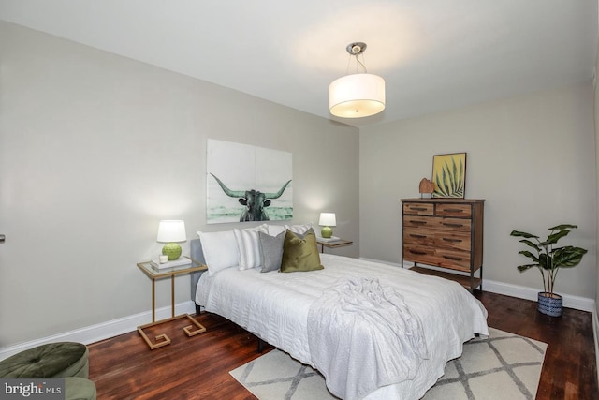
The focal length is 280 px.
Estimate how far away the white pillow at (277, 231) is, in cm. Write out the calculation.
Edge pixels: (267, 226), (287, 227)
True span ≈ 23.7 cm
Apparent span = sqrt((287 - 267)^2 + (227 - 226)^2) = 20 px
Distance from the camera = focal length * true span / apparent span = 280 * 23.7 / 20 = 331.8 cm
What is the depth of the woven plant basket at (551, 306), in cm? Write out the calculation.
Edge pixels: (537, 304), (563, 304)
True span ≈ 28.5 cm
Apparent span = 563 - 537 = 26 px
Distance from the camera = focal length * true span / apparent span = 280 * 28.5 / 26 = 306.9 cm
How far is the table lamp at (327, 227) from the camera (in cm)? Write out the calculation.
Edge pixels: (327, 212), (327, 238)
True span ≈ 40.7 cm
Apparent span = 238 - 212 = 26 px
Distance from the camera = focal length * true span / apparent span = 280 * 40.7 / 26 = 438.3 cm
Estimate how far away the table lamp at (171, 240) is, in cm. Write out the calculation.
Edge pixels: (171, 219), (171, 261)
True span ≈ 39.9 cm
Apparent span = 261 - 219 = 42 px
Distance from the camera = focal length * true span / apparent span = 280 * 39.9 / 42 = 266.0 cm
